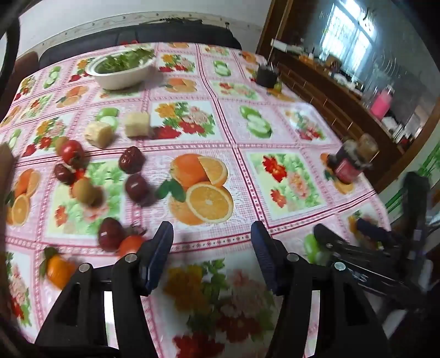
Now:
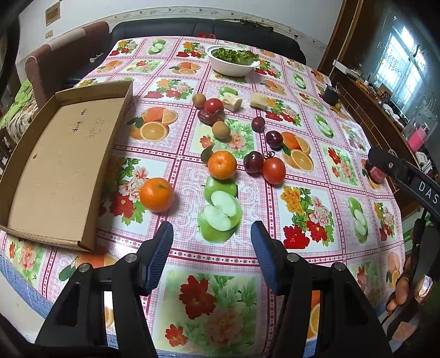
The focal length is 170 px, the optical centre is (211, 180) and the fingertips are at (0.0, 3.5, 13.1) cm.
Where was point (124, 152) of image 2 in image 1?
[4, 244]
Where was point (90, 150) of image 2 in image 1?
out of view
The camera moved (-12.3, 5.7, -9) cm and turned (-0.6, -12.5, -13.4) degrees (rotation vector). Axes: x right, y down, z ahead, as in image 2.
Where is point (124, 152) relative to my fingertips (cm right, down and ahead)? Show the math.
Same point in image 1: (4, 244)
Lens distortion: too large to triangulate
Depth by eye ≈ 21.0 cm
Right of the camera ≈ -12.1 cm
Down from the camera ≈ -3.9 cm
Offset = (right, down, depth) - fingertips = (-12.1, -3.9, 21.0) - (0.0, 3.5, 13.1) = (-12.1, -7.4, 7.9) cm
Between the fingers? no
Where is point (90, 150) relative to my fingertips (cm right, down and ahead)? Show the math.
Same point in image 1: out of view, so can't triangulate
Depth by eye ≈ 19.6 cm
Right of the camera ≈ -17.4 cm
Down from the camera ≈ -4.3 cm
Offset = (right, down, depth) - fingertips = (-17.4, -4.3, 19.6) - (0.0, 3.5, 13.1) = (-17.4, -7.8, 6.5) cm
Between the fingers? no
